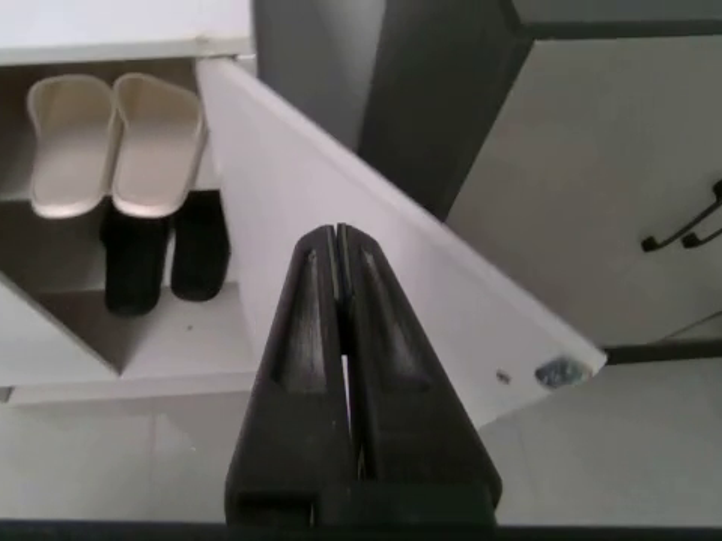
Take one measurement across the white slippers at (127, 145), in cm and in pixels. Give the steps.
True size ≈ 17.4 cm
Opposite edges: (38, 145), (202, 145)
Apparent size = 202 - 38 = 164 px
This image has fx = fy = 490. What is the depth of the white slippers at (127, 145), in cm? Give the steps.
Distance from the camera = focal length × true size / apparent size = 490 × 17.4 / 164 = 52.0 cm
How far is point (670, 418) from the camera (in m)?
1.048
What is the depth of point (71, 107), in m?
0.535
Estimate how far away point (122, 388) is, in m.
1.031
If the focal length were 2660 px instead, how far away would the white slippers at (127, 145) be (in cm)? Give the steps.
Distance from the camera = focal length × true size / apparent size = 2660 × 17.4 / 164 = 282.2 cm
